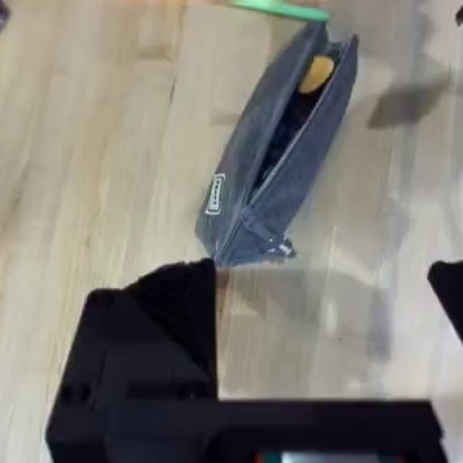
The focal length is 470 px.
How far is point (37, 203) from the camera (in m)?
0.480
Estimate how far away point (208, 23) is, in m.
0.494
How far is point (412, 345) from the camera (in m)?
0.433
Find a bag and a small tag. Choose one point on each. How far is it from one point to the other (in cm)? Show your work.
Bag: at (251, 230), depth ≈ 38.3 cm
Small tag: at (214, 203), depth ≈ 42.0 cm
Offset in the image plane ≈ 3.9 cm
Depth offset = 42.0 − 38.3 = 3.7 cm
Straight-line distance = √(offset in the image plane² + depth offset²) = √(3.9² + 3.7²) = 5.4 cm
